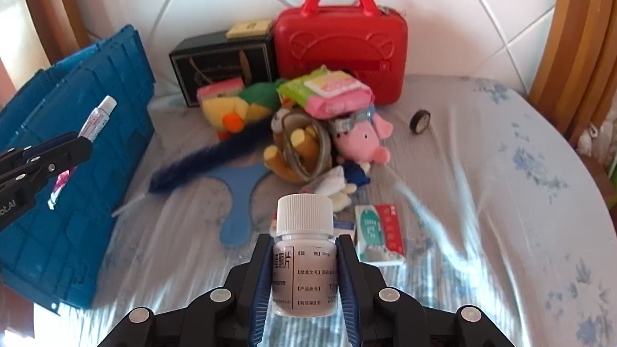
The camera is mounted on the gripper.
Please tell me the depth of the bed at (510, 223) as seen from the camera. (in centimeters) Roughly 40.9 cm
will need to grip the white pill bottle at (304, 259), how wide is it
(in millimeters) Roughly 25 mm
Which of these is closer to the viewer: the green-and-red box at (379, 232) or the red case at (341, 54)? The green-and-red box
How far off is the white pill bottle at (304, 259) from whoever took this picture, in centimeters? Roughly 10.5 cm
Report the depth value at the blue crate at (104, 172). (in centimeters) Roughly 40.7 cm
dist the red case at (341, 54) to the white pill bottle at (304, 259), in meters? Roughly 0.534 m
